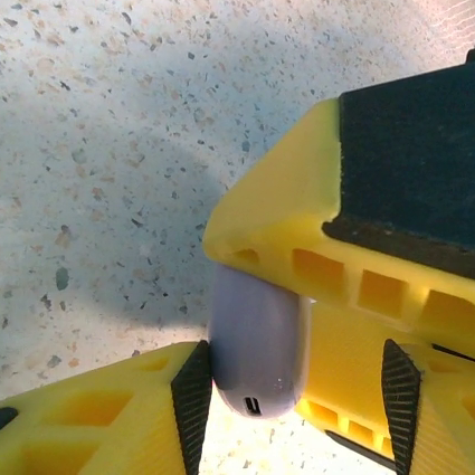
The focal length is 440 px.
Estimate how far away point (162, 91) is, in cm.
14.7
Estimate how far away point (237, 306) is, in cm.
9.0
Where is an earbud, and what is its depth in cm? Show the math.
Position in the image: (258, 326)
Edges: (210, 340), (308, 344)
Size in the image = √((308 - 210)² + (344 - 340)²) = 98 px
True size ≈ 2.1 cm
Distance = focal length · true size / size in the image = 440 · 2.1 / 98 = 9.4 cm
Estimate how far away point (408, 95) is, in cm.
8.6
